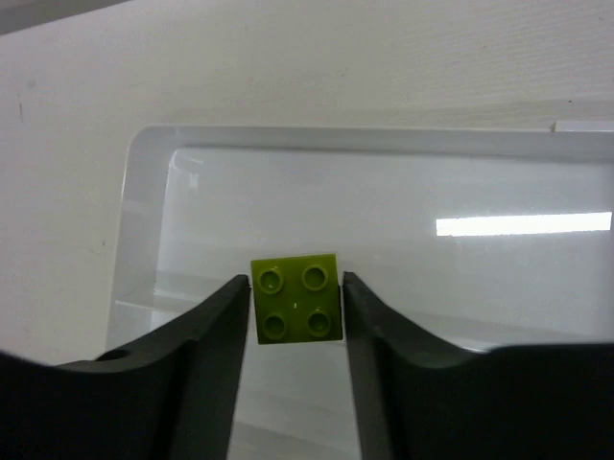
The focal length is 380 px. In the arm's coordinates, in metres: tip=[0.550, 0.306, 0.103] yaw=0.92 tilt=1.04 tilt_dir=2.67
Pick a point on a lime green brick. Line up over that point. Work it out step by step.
Lime green brick: at (298, 298)
Where the gripper would land: (295, 281)
Error right in the image ≈ 0.003 m
Error up in the image ≈ -0.006 m
Image right, in the arm's axes = (cos(yaw), sin(yaw)) = (cos(0.92), sin(0.92)) = (0.606, 0.796)
Image up, in the arm's axes = (-sin(yaw), cos(yaw)) = (-0.796, 0.606)
Move = error right × image right + error up × image up = 0.003 × (0.606, 0.796) + (-0.006) × (-0.796, 0.606) = (0.007, -0.001) m
Goal = tip + move = (0.550, 0.306) + (0.007, -0.001) = (0.557, 0.305) m
Length of the move = √(0.007² + (-0.001)²) = 0.007 m
Lined up to begin with (within 0.02 m)? 0.007 < 0.02, so yes
